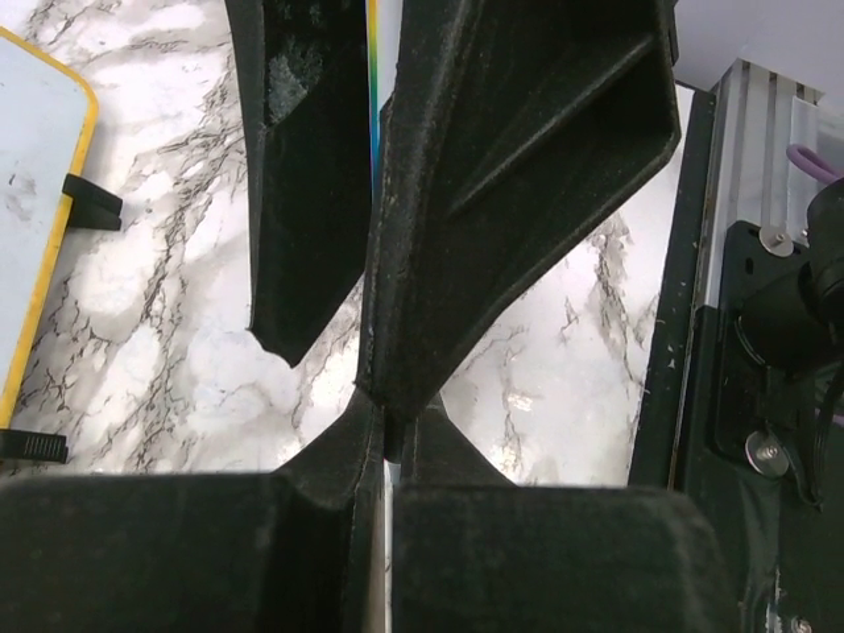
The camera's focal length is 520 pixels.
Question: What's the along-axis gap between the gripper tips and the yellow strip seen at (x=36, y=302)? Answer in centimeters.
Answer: 9.5cm

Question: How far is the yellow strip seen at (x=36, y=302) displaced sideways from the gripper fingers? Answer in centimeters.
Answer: left: 19.3cm

